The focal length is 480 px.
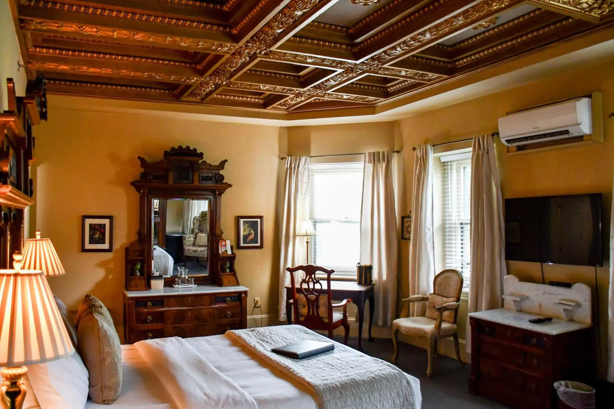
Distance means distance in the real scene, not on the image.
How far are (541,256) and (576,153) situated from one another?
3.00 feet

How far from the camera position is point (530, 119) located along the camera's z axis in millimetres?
4252

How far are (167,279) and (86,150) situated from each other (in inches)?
68.9

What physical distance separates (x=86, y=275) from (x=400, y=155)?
157 inches

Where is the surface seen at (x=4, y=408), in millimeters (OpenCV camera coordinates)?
(-980, 661, 1559)

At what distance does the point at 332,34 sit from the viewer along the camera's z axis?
4066 millimetres

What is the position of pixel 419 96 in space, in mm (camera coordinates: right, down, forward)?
(1208, -1169, 5230)

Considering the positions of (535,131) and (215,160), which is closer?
(535,131)

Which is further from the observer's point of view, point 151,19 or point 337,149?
point 337,149

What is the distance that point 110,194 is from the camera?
5598 millimetres

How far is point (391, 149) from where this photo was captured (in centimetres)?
622

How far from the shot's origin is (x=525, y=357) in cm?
381

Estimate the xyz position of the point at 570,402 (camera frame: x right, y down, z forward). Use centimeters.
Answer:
(187, 140, 345)

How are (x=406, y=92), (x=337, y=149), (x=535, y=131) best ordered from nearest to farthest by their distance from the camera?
1. (x=535, y=131)
2. (x=406, y=92)
3. (x=337, y=149)

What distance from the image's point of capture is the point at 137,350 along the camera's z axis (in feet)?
11.2

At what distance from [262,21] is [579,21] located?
231 centimetres

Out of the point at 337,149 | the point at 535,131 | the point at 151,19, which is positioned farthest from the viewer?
the point at 337,149

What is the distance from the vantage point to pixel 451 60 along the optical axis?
4.57 meters

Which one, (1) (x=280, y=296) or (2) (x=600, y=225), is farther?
(1) (x=280, y=296)

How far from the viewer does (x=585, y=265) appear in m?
3.84

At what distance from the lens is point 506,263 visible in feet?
15.1

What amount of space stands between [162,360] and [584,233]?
3308mm

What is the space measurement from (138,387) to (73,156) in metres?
3.63
